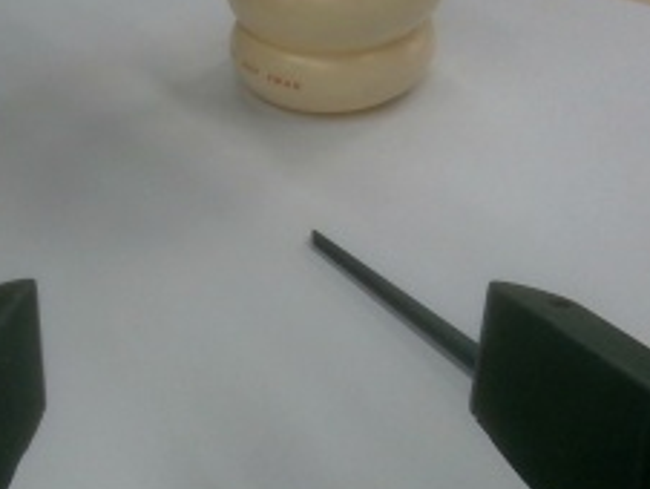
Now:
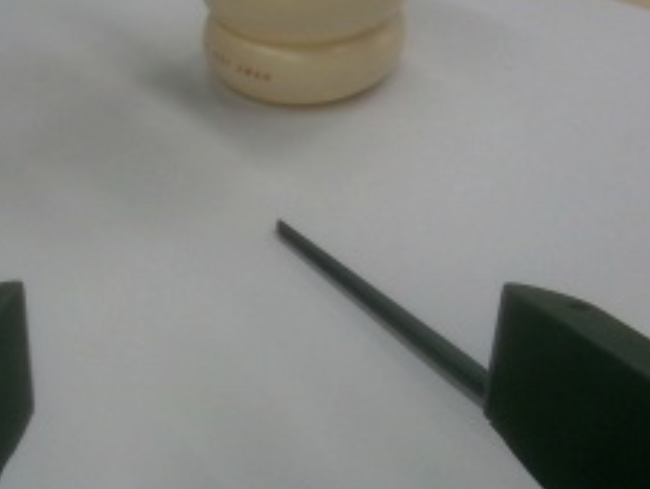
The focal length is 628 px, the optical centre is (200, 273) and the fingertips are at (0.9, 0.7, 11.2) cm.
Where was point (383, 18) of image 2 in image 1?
[414, 26]
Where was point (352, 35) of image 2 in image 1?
[381, 44]
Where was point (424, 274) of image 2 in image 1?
[454, 281]
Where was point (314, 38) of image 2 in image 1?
[344, 46]
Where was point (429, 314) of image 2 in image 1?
[457, 318]
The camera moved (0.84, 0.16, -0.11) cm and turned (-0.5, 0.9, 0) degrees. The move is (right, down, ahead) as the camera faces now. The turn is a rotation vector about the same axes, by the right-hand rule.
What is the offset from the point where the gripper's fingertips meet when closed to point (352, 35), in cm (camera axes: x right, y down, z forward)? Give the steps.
In image 1: (381, 44)
Lens distortion: small
Corrected for the turn = (381, 44) rotated by (0.5, -0.9, 0) degrees = (371, 39)
Disparity in x = 371 − 352 = 19 px
Pixels from centre = 371 − 200 = 171 px
Depth = (focal length × move right − pixels from centre × move ahead) ÷ disparity = (628 × 0.84 − 171 × (-0.11)) ÷ 19 = (527.52 − (-18.81)) ÷ 19 = 546.33 ÷ 19 = 28.8 cm
Right of the camera = (x − centre x) × depth ÷ focal length = (352 − 200) × 28.8 ÷ 628 = 7.0 cm
Down from the camera = (y − centre y) × depth ÷ focal length = (35 − 273) × 28.8 ÷ 628 = -10.9 cm
Offset = (right, down, depth) − fingertips = (7.0, -10.9, 28.8) − (0.9, 0.7, 11.2) = (6.1, -11.6, 17.6) cm
If I closed now, would that point be between the fingertips? no
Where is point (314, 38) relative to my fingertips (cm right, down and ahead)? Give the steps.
In image 1: (344, 46)
Lens distortion: small
Corrected for the turn = (344, 46) rotated by (0.5, -0.9, 0) degrees = (334, 41)
Disparity in x = 334 − 314 = 20 px
Pixels from centre = 334 − 200 = 134 px
Depth = (focal length × move right − pixels from centre × move ahead) ÷ disparity = (628 × 0.84 − 134 × (-0.11)) ÷ 20 = (527.52 − (-14.74)) ÷ 20 = 542.26 ÷ 20 = 27.1 cm
Right of the camera = (x − centre x) × depth ÷ focal length = (314 − 200) × 27.1 ÷ 628 = 4.9 cm
Down from the camera = (y − centre y) × depth ÷ focal length = (38 − 273) × 27.1 ÷ 628 = -10.1 cm
Offset = (right, down, depth) − fingertips = (4.9, -10.1, 27.1) − (0.9, 0.7, 11.2) = (4.0, -10.8, 15.9) cm
If I closed now, would that point be between the fingertips? no
